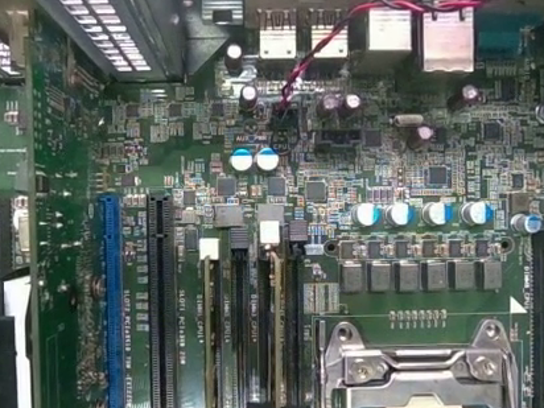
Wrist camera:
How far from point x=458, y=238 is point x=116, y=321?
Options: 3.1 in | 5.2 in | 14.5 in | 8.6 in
5.2 in

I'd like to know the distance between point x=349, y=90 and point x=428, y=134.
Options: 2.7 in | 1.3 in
1.3 in

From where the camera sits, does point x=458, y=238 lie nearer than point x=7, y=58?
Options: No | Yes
No

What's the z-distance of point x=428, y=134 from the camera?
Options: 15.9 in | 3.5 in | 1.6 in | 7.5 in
7.5 in

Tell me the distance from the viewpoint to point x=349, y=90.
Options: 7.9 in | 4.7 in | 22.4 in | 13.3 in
7.9 in

